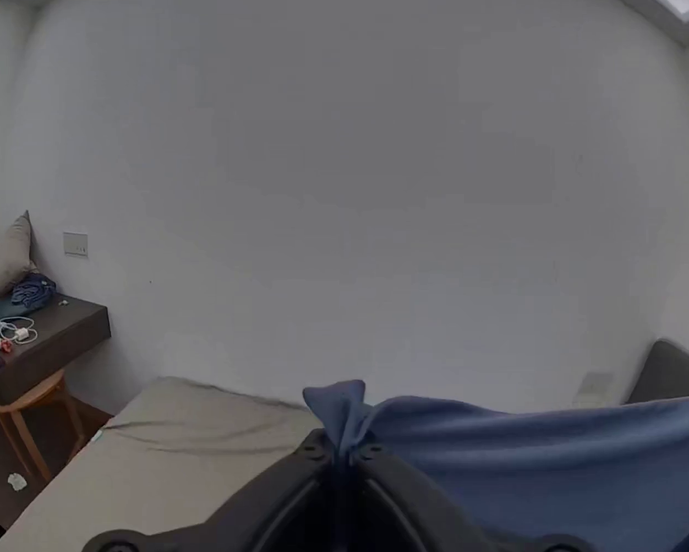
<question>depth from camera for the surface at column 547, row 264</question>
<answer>Roughly 86.7 centimetres from the viewpoint.</answer>
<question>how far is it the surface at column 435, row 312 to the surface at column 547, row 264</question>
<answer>Best guess: 40.7 centimetres.</answer>
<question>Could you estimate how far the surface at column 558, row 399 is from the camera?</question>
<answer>97.1 centimetres or so.</answer>
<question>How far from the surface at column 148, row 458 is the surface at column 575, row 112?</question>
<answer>It's about 167.8 centimetres.</answer>
